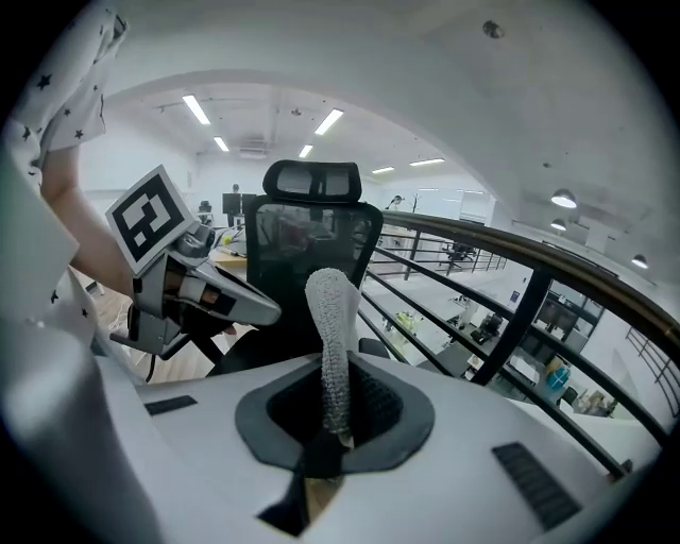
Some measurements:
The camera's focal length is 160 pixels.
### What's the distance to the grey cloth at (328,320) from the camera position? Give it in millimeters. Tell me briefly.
The range from the camera to the grey cloth at (328,320) is 101 millimeters.

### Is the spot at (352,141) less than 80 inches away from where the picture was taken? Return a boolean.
false

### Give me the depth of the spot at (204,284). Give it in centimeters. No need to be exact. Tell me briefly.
The spot at (204,284) lies at roughly 12 centimeters from the camera.

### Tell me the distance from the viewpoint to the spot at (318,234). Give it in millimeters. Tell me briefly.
The depth of the spot at (318,234) is 558 millimeters.

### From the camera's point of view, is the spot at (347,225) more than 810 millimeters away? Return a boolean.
false

